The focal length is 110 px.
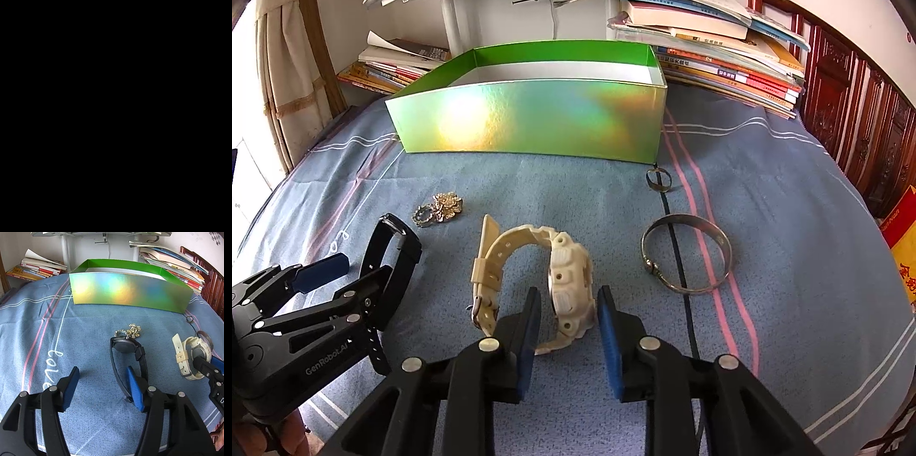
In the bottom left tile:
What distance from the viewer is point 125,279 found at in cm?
16.7

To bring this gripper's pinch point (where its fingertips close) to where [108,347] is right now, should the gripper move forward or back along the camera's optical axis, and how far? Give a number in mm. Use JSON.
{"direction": "forward", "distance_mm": 19}

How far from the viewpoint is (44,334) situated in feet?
0.51

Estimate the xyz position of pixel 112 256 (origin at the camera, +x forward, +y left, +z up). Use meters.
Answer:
(0.428, -0.017, 0.465)

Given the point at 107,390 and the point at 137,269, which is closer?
the point at 107,390

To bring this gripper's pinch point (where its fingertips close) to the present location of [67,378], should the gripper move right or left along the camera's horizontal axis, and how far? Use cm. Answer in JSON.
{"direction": "left", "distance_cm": 2.7}

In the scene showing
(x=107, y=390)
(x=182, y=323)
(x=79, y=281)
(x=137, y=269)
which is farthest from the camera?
(x=137, y=269)

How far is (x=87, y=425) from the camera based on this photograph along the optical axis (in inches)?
3.41

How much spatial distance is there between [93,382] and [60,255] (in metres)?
0.61

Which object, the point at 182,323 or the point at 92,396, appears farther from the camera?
the point at 182,323

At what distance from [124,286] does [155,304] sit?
0.08 metres

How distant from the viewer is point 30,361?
12.1 centimetres

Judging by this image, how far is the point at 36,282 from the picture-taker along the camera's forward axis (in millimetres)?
313

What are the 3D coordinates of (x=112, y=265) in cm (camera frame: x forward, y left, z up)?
(29.2, -0.8, 27.0)

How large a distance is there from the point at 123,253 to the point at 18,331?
58.8 centimetres

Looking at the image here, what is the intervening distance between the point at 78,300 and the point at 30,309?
0.444 feet

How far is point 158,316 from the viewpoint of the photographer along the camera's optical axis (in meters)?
0.20

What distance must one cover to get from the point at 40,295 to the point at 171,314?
0.37 metres

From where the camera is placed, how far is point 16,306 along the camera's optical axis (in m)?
0.21

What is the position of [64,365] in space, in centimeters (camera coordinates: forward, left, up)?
(12.8, 6.2, -2.9)

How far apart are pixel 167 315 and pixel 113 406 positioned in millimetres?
211

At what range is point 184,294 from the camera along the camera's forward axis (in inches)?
7.00

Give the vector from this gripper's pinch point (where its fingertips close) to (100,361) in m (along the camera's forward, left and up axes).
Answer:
(0.005, 0.001, 0.008)

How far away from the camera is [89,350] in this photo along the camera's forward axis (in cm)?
14.5

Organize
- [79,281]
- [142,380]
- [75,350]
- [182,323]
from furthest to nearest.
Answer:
[182,323], [79,281], [75,350], [142,380]

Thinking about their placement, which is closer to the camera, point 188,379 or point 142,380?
point 142,380

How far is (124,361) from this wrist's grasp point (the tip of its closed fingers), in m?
0.03
